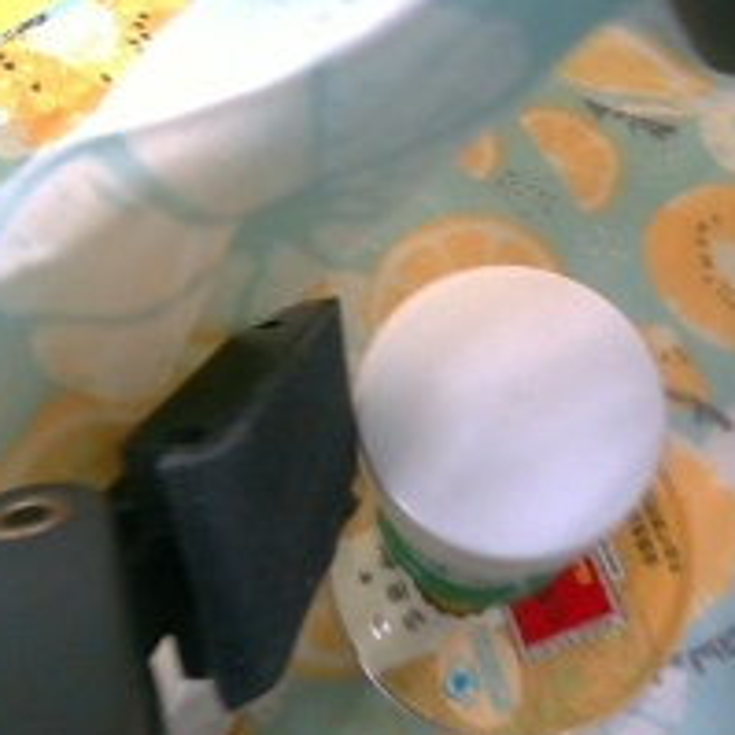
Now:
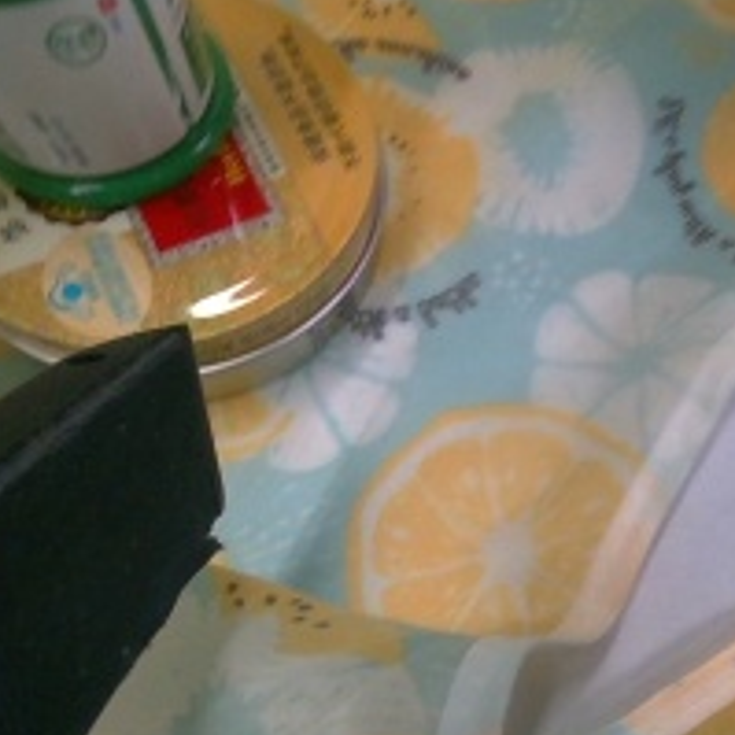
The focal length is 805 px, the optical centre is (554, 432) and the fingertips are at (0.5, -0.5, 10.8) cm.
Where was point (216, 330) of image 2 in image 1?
[565, 714]
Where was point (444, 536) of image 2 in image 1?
out of view
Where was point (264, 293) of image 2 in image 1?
[608, 691]
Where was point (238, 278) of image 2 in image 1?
[588, 676]
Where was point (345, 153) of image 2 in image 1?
[669, 557]
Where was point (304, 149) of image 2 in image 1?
[638, 552]
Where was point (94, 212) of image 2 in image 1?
[473, 604]
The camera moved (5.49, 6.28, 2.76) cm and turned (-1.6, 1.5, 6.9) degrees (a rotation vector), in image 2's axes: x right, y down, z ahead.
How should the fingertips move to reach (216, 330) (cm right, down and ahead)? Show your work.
Same point in image 1: (565, 714)
Lens distortion: small
Without the rotation = (565, 714) rotated by (1.6, -1.5, -6.9) degrees = (576, 687)
Disparity in x = 576 - 216 = 360 px
Pixels from centre = 576 - 554 = 22 px
Depth = (focal length * move right - pixels from centre * move ahead) / disparity = (805 * 5.49 - 22 * 2.76) / 360 = (4419.45 - 60.72) / 360 = 4358.73 / 360 = 12.1 cm
Right of the camera = (x - centre x) * depth / focal length = (216 - 554) * 12.1 / 805 = -5.1 cm
Down from the camera = (y - centre y) * depth / focal length = (330 - 432) * 12.1 / 805 = -1.5 cm
Offset = (right, down, depth) - fingertips = (-5.1, -1.5, 12.1) - (0.5, -0.5, 10.8) = (-5.6, -1.0, 1.3) cm
Between the fingers? no
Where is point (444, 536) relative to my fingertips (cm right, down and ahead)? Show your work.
Same point in image 1: out of view, so can't triangulate
Depth: about 13.5 cm
Right of the camera = (x - centre x) * depth / focal length = (444 - 554) * 13.5 / 805 = -1.8 cm
Down from the camera = (y - centre y) * depth / focal length = (536 - 432) * 13.5 / 805 = 1.7 cm
Offset = (right, down, depth) - fingertips = (-1.8, 1.7, 13.5) - (0.5, -0.5, 10.8) = (-2.3, 2.2, 2.7) cm
Between the fingers? no
